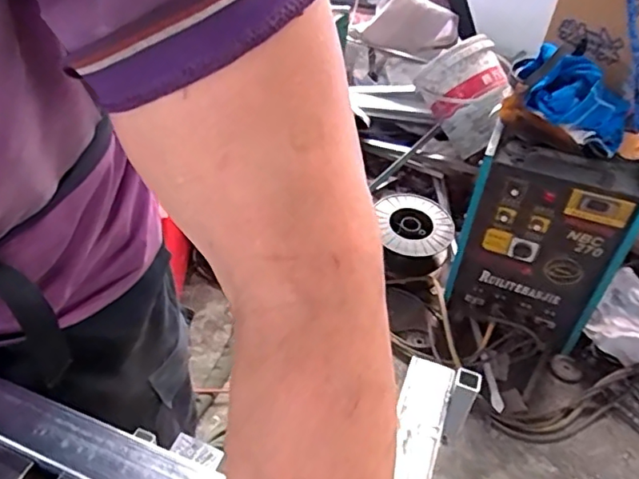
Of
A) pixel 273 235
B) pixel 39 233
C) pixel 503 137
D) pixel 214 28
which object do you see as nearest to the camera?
pixel 214 28

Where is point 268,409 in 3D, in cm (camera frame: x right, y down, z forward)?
(-2.1, 7.0, 22.4)

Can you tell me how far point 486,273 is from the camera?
1.533m

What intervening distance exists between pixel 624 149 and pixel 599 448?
75.0cm

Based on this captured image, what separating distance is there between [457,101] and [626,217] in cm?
84.6

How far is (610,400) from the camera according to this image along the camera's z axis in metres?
1.551

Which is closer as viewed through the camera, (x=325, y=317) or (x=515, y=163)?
(x=325, y=317)

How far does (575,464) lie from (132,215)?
1.329 meters

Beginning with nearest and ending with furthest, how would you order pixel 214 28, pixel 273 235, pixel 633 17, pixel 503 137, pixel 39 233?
1. pixel 214 28
2. pixel 273 235
3. pixel 39 233
4. pixel 633 17
5. pixel 503 137

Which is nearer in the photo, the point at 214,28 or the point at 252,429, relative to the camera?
the point at 214,28

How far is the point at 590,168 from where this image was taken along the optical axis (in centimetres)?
125.7

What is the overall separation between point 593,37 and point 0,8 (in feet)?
4.690

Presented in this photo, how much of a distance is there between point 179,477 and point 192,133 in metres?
0.366

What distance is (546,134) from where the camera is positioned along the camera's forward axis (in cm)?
128.2

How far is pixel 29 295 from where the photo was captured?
421 mm

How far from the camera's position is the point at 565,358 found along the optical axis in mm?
1643

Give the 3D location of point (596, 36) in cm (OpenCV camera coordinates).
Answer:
(64.5, -47.6, 133.3)

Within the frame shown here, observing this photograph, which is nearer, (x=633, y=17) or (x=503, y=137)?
(x=633, y=17)

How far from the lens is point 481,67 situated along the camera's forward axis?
1932 millimetres

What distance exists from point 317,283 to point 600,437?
1529 millimetres

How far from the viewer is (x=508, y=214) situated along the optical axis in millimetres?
1394

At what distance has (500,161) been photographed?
1336 millimetres

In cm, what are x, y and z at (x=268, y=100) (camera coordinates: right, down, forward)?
(-1.9, -5.2, 20.5)
